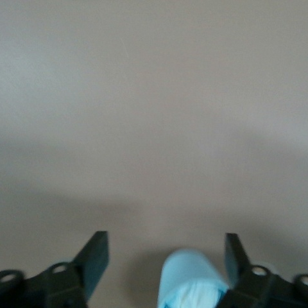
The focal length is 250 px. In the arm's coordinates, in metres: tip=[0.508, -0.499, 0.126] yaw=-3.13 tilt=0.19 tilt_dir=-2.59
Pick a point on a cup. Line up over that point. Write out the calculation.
Cup: at (191, 279)
Spot straight below the gripper: (156, 212)
Offset right in the picture ≈ 0.026 m
Offset up in the picture ≈ -0.048 m
Picture right, in the arm's axes = (cos(yaw), sin(yaw)) = (cos(-3.13), sin(-3.13)) = (-1.000, -0.012)
Picture up, in the arm's axes = (-sin(yaw), cos(yaw)) = (0.012, -1.000)
Move = offset right · picture right + offset up · picture up = 0.026 · (-1.000, -0.012) + (-0.048) · (0.012, -1.000) = (-0.027, 0.048) m
New position = tip + move = (0.508, -0.499) + (-0.027, 0.048) = (0.481, -0.451) m
Distance to move = √((-0.027)² + 0.048²) = 0.055 m
Lined up before moving (within 0.02 m)? 0.055 ≥ 0.02, so no
